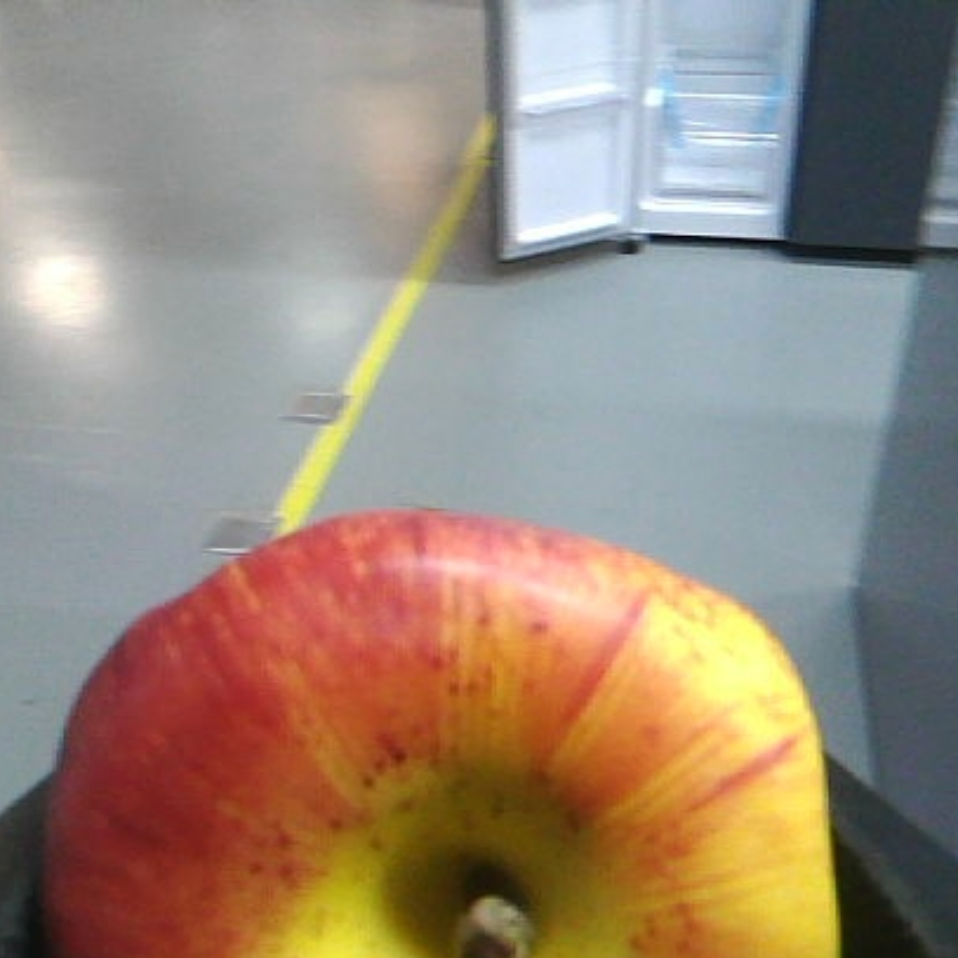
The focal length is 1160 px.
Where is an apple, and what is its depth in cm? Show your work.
Position in the image: (436, 810)
Edge pixels: (48, 820), (827, 820)
Size in the image = 827 − 48 = 779 px
Physical size ≈ 6.2 cm
Distance from the camera = focal length × physical size / size in the image = 1160 × 6.2 / 779 = 9.2 cm
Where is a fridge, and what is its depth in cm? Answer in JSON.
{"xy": [646, 111], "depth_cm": 279.3}
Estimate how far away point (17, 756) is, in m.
1.642
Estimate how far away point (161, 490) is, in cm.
217.2
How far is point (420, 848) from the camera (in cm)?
9.3
